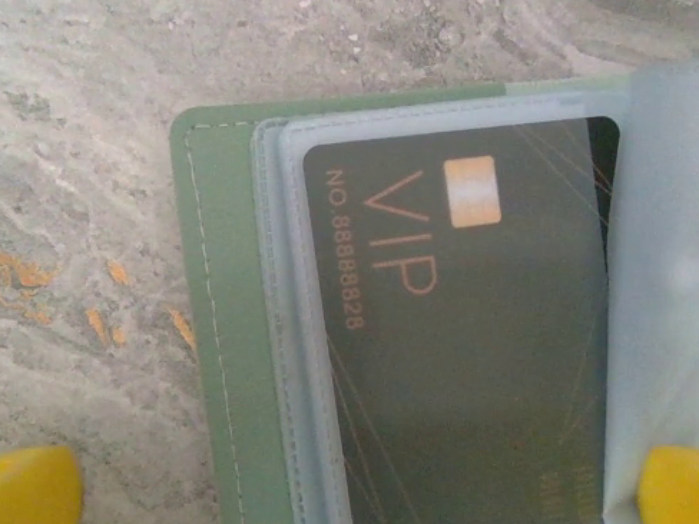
Need depth of the sage-green card holder located at column 211, row 352 from the camera. A rough figure will do. -> 4 in
Compute the depth of the dark credit card located at column 484, row 381 in camera coordinates. A rough figure will do. -> 4 in
Give me the depth of the point at column 540, row 23. A rough figure will do. -> 4 in
